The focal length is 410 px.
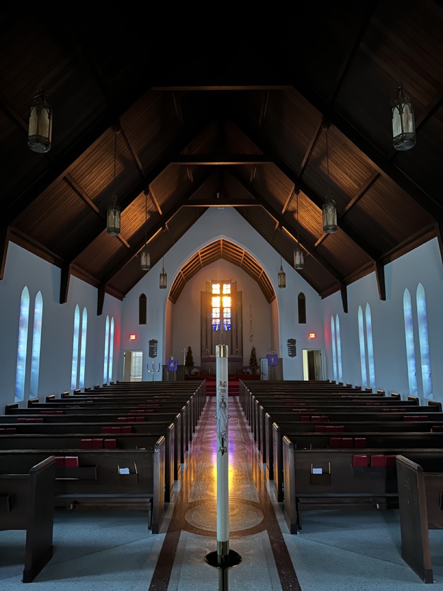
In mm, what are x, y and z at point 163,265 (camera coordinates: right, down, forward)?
(-2235, -1140, 15742)

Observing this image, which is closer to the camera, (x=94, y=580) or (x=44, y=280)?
(x=94, y=580)

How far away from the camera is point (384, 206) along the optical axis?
793 centimetres

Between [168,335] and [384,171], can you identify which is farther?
[168,335]

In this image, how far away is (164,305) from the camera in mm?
15664

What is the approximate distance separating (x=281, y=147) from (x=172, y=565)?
8355 mm

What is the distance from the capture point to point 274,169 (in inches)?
410

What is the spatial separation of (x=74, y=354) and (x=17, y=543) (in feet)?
25.5

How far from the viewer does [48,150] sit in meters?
3.74

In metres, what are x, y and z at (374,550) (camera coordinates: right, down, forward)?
(1.09, 1.82, 2.94)

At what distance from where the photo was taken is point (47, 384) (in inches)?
345

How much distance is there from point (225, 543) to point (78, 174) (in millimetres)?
7153

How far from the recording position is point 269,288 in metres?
17.6

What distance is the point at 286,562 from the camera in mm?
2775

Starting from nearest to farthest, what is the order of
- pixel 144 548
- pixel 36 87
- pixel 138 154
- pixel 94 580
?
pixel 94 580
pixel 144 548
pixel 36 87
pixel 138 154

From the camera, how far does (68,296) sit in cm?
1002

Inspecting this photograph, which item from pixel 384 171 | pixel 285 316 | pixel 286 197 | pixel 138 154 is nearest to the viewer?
pixel 384 171

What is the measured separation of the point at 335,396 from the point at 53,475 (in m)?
5.71

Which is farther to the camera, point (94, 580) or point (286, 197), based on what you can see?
point (286, 197)

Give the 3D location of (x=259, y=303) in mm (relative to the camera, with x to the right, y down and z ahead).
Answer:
(1838, 395, 20094)

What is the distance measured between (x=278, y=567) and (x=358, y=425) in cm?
230

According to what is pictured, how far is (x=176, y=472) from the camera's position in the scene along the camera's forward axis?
16.5 ft

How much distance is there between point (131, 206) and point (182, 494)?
768 cm
